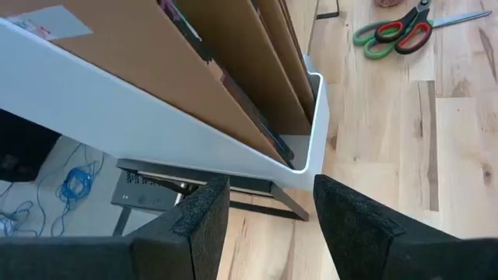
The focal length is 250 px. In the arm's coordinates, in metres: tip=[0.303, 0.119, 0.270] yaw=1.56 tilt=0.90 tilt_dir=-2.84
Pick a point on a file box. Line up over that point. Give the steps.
File box: pixel (156, 116)
Where the gripper would land: (336, 247)
Offset right in the image ≈ -0.071 m
Offset up in the image ≈ 0.051 m
Image right, in the arm's axes = (cos(yaw), sin(yaw)) = (cos(1.56), sin(1.56)) = (0.011, 1.000)
Image up, in the arm's axes = (-sin(yaw), cos(yaw)) = (-1.000, 0.011)
Move = offset right · image right + offset up · image up = -0.071 · (0.011, 1.000) + 0.051 · (-1.000, 0.011) = (-0.052, -0.070) m
Goal = tip + move = (0.303, 0.119) + (-0.052, -0.070) = (0.251, 0.049) m
Distance to move = √((-0.052)² + (-0.070)²) = 0.087 m
Already lined up (within 0.02 m)? 0.087 ≥ 0.02, so no
